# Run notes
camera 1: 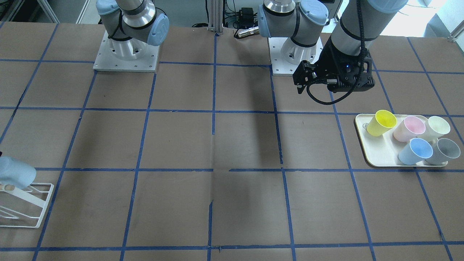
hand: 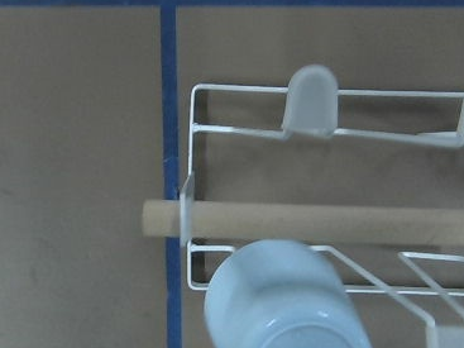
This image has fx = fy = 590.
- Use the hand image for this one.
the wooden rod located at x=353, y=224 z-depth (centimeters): 21.7
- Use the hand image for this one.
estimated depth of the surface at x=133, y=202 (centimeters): 38.6
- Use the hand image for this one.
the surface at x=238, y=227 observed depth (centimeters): 21.6
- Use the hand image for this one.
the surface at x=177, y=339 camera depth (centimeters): 39.1
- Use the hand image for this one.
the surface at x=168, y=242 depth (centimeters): 38.8
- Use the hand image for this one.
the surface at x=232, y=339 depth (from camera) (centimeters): 24.1
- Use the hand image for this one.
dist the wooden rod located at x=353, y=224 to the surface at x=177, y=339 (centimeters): 21.3
